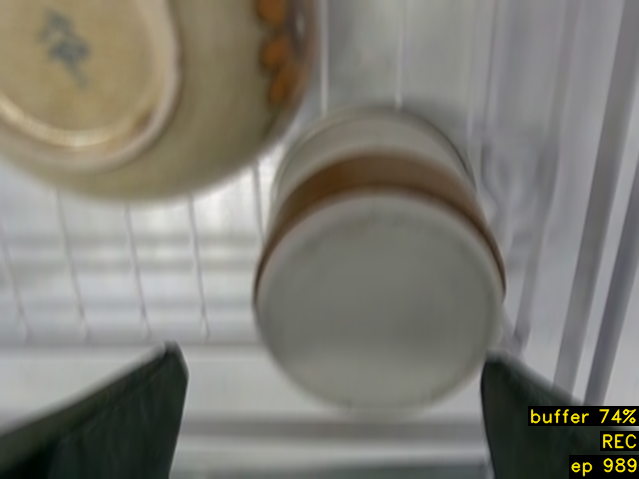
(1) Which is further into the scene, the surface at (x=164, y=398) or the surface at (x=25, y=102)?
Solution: The surface at (x=25, y=102)
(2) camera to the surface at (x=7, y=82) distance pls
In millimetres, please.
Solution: 162 millimetres
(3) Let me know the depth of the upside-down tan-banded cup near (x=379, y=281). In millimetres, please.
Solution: 153 millimetres
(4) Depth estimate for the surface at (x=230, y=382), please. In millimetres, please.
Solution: 328 millimetres
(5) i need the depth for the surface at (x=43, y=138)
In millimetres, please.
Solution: 166 millimetres
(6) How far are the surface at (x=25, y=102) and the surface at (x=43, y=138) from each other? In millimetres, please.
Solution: 9 millimetres
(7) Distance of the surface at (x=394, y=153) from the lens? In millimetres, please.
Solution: 177 millimetres
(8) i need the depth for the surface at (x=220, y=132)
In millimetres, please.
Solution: 173 millimetres
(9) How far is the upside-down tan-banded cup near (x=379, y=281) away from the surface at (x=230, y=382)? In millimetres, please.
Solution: 197 millimetres
